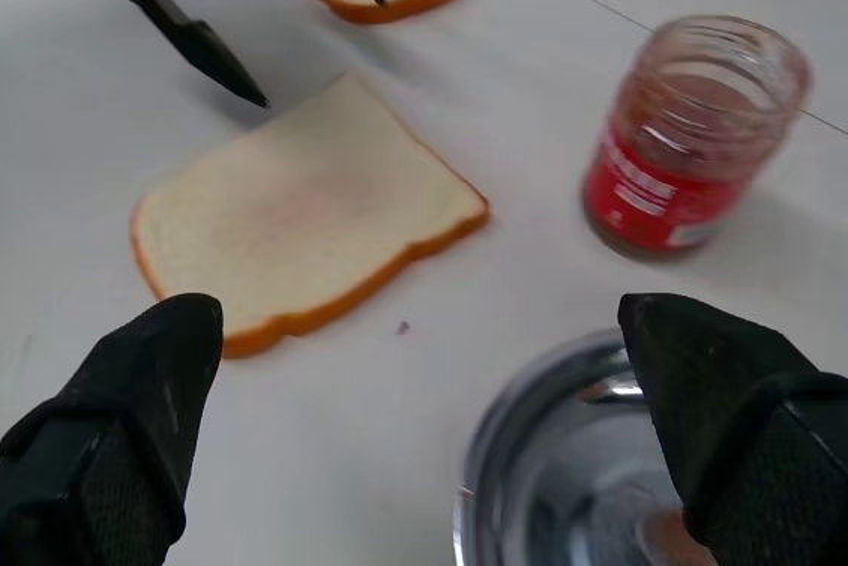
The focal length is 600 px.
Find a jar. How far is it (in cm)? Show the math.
Position in the image: (653, 186)
Opposite edges: (626, 251), (751, 23)
Size in the image = sqrt((751 - 626)^2 + (251 - 23)^2) = 260 px
Actual size: about 9.4 cm
Distance from the camera = focal length * actual size / size in the image = 600 * 9.4 / 260 = 21.7 cm
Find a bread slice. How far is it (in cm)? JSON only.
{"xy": [296, 218], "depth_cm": 25.6}
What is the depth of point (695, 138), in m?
0.20
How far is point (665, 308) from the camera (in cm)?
9.1
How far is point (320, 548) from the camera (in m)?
0.20
